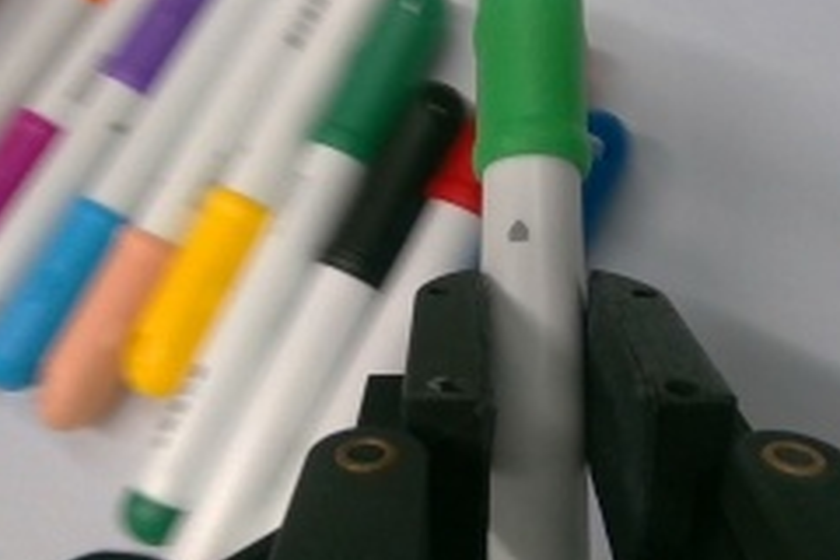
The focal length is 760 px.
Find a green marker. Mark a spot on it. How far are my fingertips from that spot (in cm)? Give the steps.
Where the fingertips would meet: pixel (518, 321), depth ≈ 11.2 cm
Green marker: pixel (530, 190), depth ≈ 10.1 cm
Ahead = object depth − fingertip depth = 10.1 − 11.2 = -1.1 cm
Right of the fingertips ≈ 0.1 cm
Down from the fingertips ≈ -1.8 cm
Straight-line distance = √(ahead² + right² + down²) = √((-1.1)² + 0.1² + (-1.8)²) = 2.1 cm
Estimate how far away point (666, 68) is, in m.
0.170
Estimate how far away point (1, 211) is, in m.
0.193
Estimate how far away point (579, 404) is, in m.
0.093
